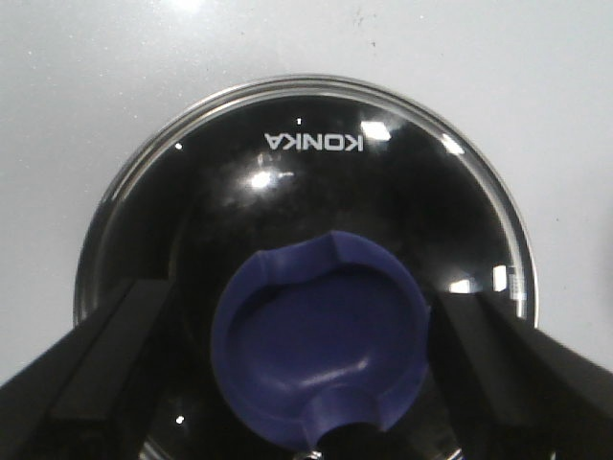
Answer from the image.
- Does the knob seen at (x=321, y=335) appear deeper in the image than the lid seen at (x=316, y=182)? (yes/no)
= No.
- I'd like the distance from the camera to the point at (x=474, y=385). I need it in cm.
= 8.4
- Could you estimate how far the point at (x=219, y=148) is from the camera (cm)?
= 17.5
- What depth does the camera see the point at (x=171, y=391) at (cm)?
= 17.4
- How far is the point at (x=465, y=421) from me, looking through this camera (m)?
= 0.088
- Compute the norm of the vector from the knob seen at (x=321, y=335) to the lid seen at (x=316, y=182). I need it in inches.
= 2.3
